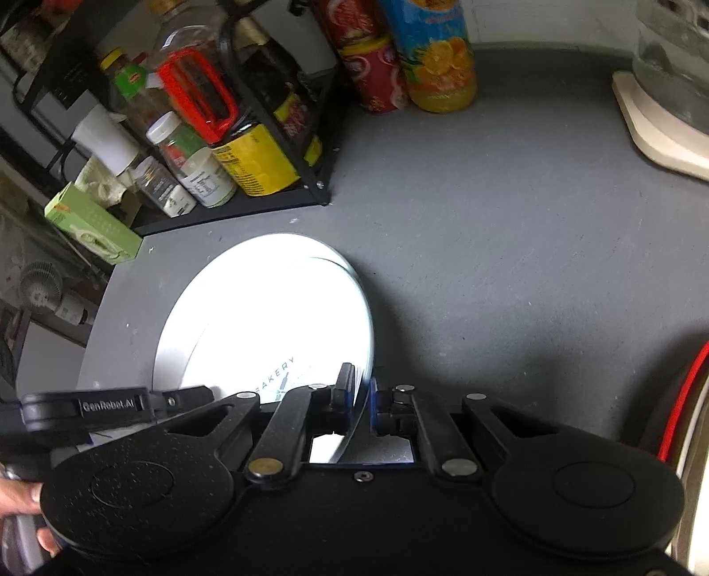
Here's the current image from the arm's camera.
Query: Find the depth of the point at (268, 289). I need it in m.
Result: 0.229 metres
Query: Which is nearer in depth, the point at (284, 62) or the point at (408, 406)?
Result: the point at (408, 406)
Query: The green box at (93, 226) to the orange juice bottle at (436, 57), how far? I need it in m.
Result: 0.479 metres
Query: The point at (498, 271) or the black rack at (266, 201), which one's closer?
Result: the point at (498, 271)
